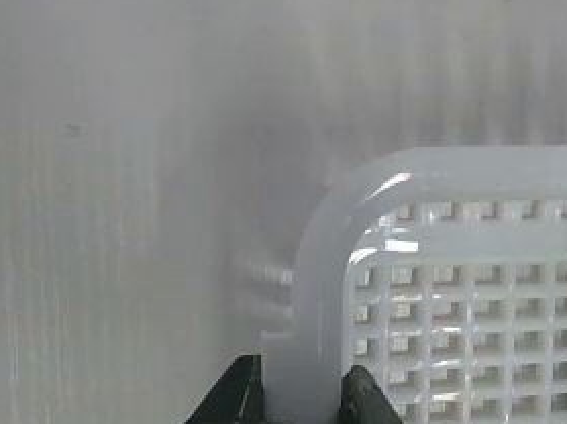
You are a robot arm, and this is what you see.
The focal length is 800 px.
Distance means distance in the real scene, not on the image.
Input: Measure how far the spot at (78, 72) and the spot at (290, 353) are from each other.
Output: Straight line: 6.5cm.
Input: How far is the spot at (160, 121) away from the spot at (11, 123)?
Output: 2.7cm
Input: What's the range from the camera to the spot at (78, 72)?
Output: Somewhere near 14.8cm.
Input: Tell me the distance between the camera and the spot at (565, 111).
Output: 17.4cm or so.
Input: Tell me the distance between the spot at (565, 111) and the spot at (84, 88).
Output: Somewhere around 10.1cm.
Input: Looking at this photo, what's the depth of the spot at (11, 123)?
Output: Approximately 14.6cm.
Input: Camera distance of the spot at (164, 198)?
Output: I'd say 15.4cm.
